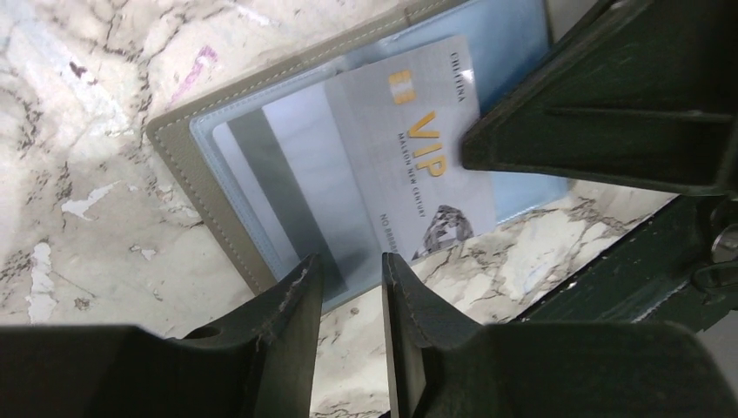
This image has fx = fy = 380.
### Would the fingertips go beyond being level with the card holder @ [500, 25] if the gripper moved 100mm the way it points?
Yes

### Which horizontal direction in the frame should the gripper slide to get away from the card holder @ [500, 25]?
left

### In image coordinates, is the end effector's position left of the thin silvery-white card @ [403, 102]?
Yes

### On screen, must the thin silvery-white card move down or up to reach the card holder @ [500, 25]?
up

